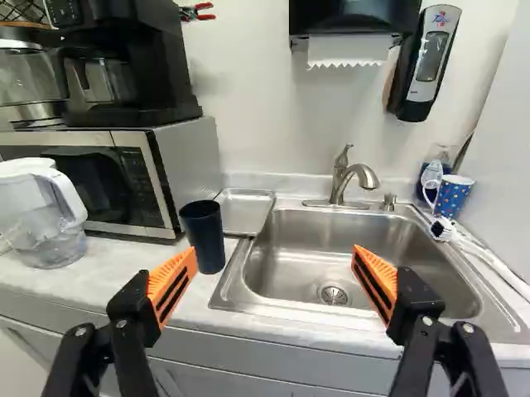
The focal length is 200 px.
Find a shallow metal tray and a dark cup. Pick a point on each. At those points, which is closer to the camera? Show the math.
Shallow metal tray: at (246, 213), depth ≈ 72.6 cm
Dark cup: at (203, 240), depth ≈ 43.8 cm
Compare the depths: 43.8 < 72.6
Answer: dark cup
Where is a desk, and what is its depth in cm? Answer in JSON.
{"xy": [100, 277], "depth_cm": 47.7}
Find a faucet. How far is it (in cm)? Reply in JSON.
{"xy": [339, 177], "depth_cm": 70.4}
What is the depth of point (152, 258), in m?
0.531
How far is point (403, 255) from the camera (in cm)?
71.0
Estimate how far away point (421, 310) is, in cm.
10.8
